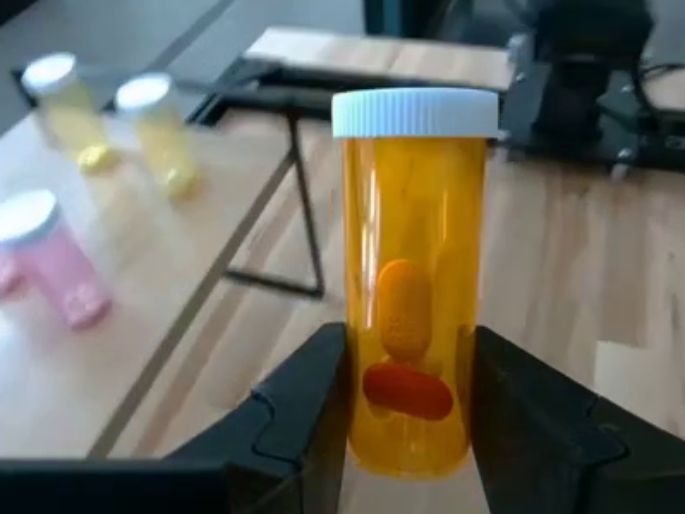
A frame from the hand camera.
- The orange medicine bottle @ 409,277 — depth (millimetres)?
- Relative to the camera, the orange medicine bottle @ 409,277 sits at a depth of 90 mm.
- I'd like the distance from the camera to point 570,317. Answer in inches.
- The depth of point 570,317 is 15.8 in.
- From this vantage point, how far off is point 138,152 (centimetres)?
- The distance from the camera to point 138,152 is 34.3 cm.
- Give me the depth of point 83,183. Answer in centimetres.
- From where the picture was taken, point 83,183 is about 32.9 cm away.
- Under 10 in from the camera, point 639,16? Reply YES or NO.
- NO.
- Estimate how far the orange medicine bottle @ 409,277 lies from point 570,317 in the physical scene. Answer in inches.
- The 3D distance between point 570,317 and the orange medicine bottle @ 409,277 comes to 13.9 in.
